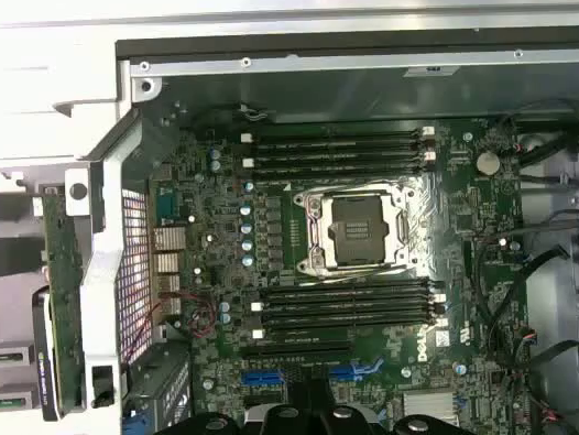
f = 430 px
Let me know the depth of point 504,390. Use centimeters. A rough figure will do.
36 cm
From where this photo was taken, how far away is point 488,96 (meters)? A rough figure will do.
0.30 m
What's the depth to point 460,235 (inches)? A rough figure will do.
14 in
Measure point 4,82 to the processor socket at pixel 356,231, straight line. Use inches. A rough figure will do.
13 in
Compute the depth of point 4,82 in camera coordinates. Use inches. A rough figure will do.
15 in
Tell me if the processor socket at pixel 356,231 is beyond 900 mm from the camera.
no
